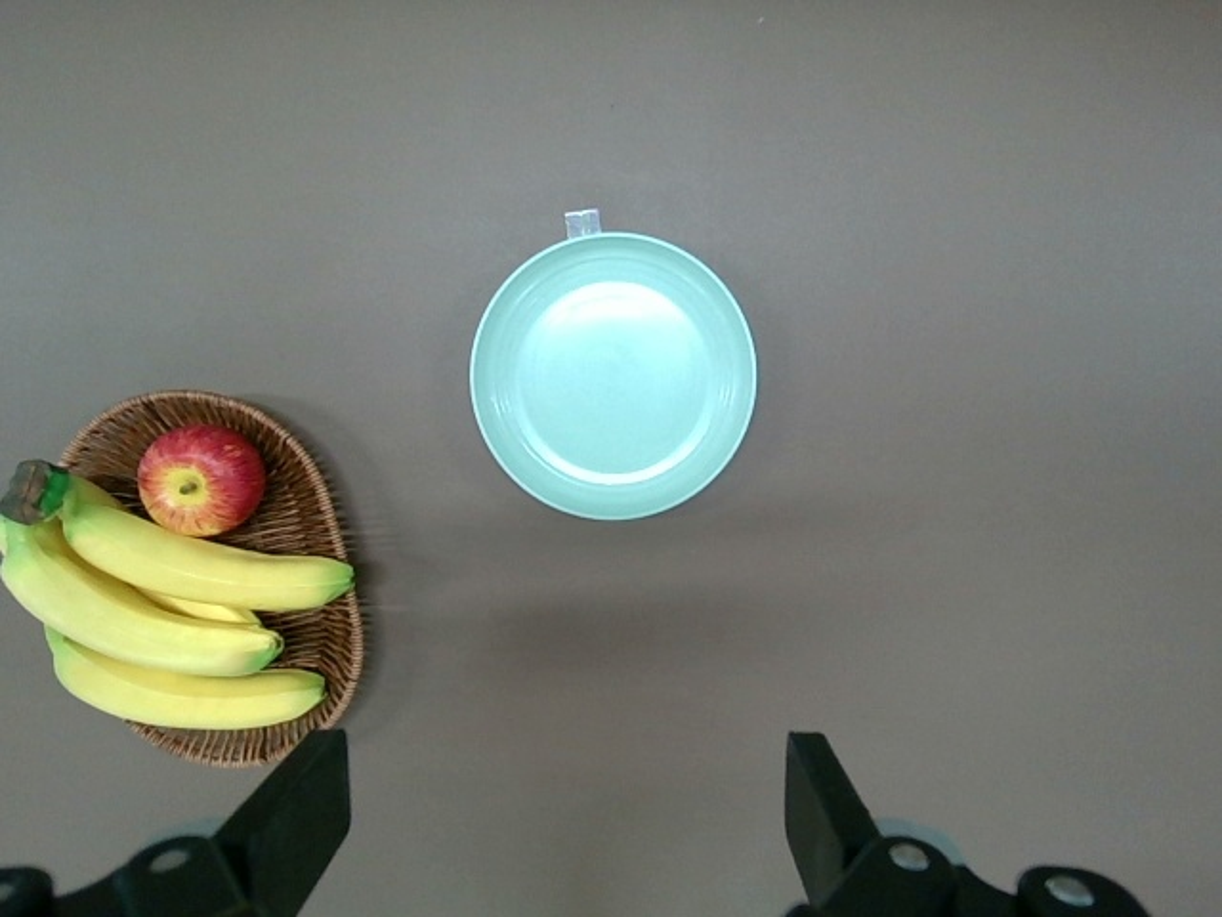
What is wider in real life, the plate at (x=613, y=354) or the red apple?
The plate.
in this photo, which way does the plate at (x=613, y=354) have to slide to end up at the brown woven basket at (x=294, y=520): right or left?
Left.
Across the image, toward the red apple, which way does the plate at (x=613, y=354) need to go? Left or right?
Left.
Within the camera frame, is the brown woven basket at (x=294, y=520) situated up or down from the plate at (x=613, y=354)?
Down.
